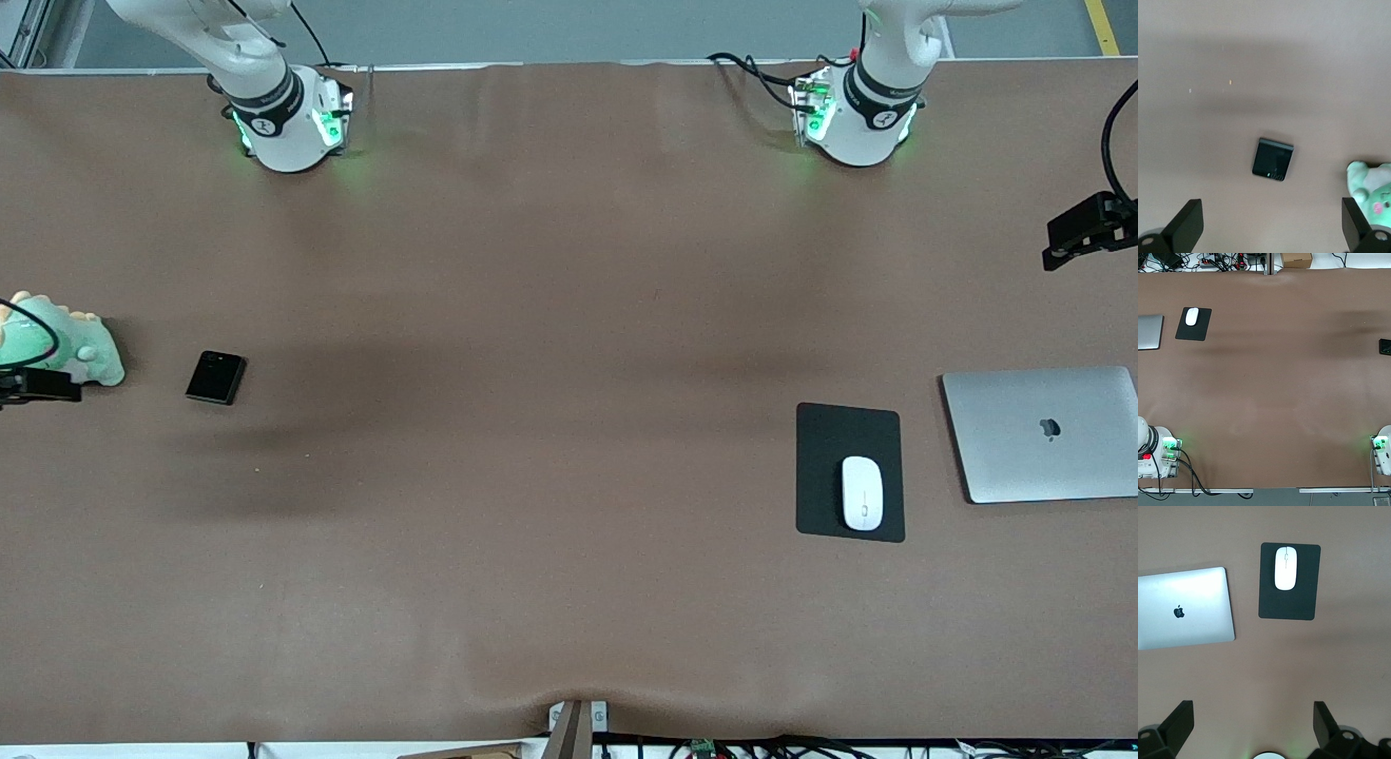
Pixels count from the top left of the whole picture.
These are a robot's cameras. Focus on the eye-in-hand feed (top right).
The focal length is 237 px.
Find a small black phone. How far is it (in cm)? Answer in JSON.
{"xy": [1272, 159], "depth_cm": 48.4}
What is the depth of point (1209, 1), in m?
0.400
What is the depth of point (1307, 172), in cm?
50.4
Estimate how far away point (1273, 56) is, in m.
0.427
